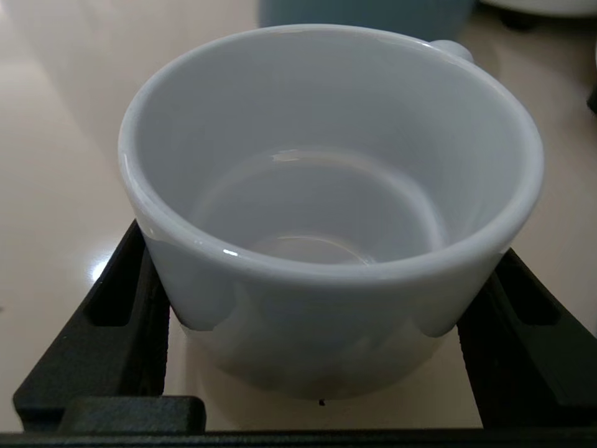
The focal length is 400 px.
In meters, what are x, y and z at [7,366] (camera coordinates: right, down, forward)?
(-0.092, 0.045, 0.121)

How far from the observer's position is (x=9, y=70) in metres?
0.20

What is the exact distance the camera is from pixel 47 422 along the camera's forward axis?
59 millimetres

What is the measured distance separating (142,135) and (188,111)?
0.061 feet

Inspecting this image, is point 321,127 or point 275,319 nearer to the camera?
point 275,319

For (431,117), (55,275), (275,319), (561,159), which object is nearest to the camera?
(275,319)

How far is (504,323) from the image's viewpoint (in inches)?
3.06

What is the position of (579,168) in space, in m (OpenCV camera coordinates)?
(0.130, -0.026, 0.195)

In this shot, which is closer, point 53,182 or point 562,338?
point 562,338

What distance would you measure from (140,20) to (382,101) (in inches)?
7.78

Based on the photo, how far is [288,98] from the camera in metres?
0.11

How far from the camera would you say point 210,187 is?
110 mm

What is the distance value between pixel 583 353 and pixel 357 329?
4.0cm

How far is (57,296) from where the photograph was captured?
0.14 m

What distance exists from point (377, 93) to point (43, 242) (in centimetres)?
13.0

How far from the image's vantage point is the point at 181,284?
0.07 m

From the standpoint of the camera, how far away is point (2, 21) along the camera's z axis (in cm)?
22.6

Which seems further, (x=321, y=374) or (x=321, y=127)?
(x=321, y=127)

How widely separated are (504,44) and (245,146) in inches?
8.42

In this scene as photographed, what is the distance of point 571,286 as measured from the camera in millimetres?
157

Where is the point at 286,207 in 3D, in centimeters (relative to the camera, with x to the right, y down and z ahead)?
(-0.4, -0.5, 12.3)

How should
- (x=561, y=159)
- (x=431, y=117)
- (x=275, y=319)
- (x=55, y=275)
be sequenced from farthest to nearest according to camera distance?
1. (x=561, y=159)
2. (x=55, y=275)
3. (x=431, y=117)
4. (x=275, y=319)

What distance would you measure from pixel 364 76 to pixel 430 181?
0.103 ft
